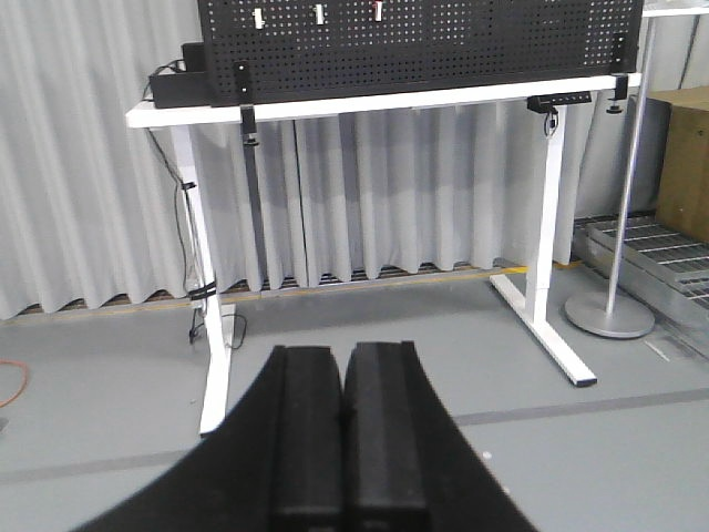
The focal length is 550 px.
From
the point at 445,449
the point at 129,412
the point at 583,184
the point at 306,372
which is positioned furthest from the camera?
the point at 583,184

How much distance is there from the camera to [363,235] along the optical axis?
6.870 ft

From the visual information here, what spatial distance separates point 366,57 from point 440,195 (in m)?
0.968

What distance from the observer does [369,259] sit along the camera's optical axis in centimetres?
213.0

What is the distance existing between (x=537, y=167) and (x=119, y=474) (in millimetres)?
1400

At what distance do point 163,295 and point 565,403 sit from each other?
1464 millimetres

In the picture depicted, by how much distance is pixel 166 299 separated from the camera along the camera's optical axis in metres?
2.103

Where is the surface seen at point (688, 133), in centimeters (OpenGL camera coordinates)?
(119.1, 37.5, -188.7)

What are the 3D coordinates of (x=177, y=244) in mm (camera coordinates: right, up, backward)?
(-608, -6, -2042)

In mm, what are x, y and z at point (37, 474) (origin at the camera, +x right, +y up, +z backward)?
(-742, -567, -1346)

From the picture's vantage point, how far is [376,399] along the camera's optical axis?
0.096 m

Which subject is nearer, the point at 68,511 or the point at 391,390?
the point at 391,390

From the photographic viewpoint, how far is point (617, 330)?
5.794 ft

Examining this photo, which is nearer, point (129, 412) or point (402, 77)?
point (402, 77)

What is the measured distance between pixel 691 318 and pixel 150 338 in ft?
5.698

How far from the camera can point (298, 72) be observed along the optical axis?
3.881 feet

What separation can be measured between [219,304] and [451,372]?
0.726m

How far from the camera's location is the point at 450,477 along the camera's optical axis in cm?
7.7

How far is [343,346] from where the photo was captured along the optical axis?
1782 mm

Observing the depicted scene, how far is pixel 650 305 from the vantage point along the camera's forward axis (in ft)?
6.063

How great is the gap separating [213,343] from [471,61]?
108.3cm

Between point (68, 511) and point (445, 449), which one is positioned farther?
point (68, 511)

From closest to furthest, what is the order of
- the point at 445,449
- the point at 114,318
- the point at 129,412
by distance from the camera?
the point at 445,449 → the point at 129,412 → the point at 114,318
